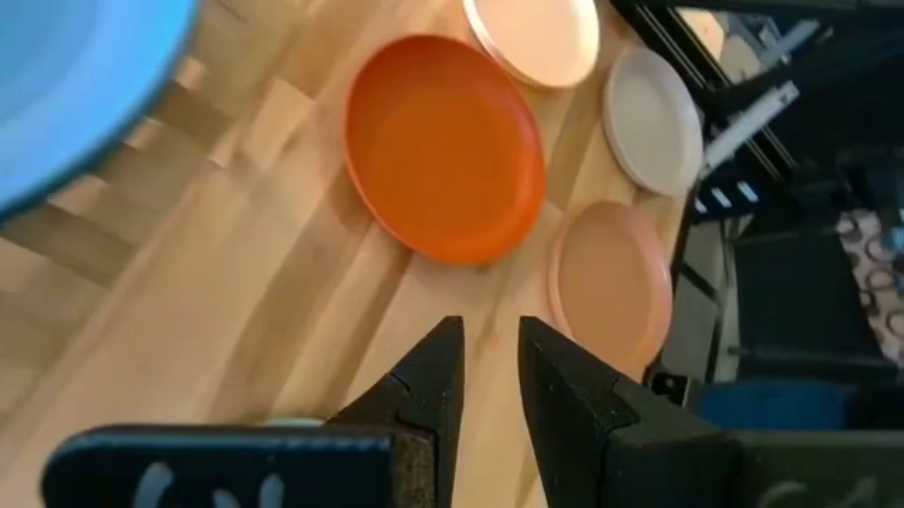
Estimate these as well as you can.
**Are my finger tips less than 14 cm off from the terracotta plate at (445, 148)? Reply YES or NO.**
NO

